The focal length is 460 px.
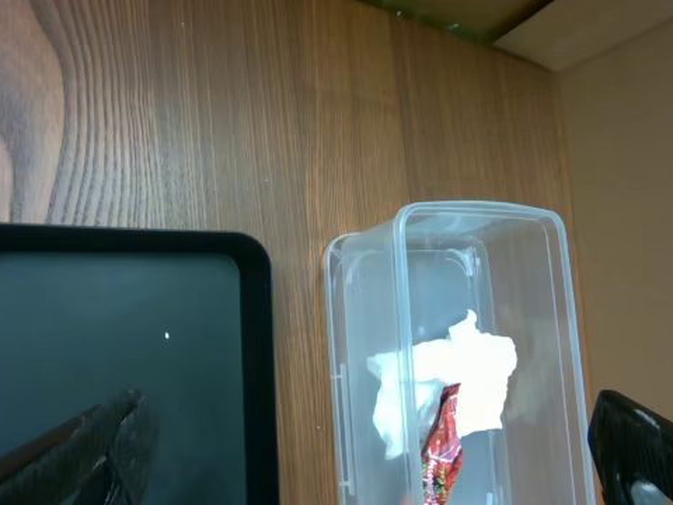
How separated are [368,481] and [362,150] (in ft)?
0.938

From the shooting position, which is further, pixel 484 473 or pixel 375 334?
pixel 484 473

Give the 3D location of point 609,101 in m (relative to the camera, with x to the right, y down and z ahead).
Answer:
(0.333, -0.184, 0.527)

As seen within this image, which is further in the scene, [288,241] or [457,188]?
[457,188]

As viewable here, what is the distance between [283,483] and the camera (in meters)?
0.348

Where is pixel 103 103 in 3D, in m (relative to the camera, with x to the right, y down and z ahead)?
(-0.159, -0.102, 0.324)

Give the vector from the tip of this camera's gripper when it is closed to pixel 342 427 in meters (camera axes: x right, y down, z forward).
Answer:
(-0.001, 0.110, 0.280)

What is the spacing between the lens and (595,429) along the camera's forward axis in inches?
3.51

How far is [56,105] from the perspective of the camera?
310 mm

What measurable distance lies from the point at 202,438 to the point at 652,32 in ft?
1.997

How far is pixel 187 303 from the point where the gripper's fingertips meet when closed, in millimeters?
259

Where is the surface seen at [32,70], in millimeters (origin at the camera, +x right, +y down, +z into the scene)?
(-194, -117, 307)

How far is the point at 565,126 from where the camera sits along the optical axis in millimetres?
577

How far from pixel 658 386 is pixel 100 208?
0.567 m

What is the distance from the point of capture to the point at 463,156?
19.18 inches

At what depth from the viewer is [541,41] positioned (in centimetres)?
52.5

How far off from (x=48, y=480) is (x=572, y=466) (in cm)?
42.6

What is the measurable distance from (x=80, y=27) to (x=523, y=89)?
47.5 centimetres

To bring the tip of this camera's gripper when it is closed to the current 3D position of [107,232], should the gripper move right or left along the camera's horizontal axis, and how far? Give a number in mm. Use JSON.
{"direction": "left", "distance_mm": 151}

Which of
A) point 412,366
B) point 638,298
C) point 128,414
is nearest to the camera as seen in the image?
point 128,414

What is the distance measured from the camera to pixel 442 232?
0.410 meters

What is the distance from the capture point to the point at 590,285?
1.787 ft

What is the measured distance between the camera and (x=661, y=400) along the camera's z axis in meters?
0.472

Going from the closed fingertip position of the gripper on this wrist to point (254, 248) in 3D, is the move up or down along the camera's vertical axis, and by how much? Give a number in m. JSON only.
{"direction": "up", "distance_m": 0.037}

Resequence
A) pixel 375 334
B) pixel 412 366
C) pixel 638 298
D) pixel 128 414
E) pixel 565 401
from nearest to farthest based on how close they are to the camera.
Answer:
1. pixel 128 414
2. pixel 412 366
3. pixel 375 334
4. pixel 565 401
5. pixel 638 298

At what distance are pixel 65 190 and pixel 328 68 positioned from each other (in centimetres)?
23.9
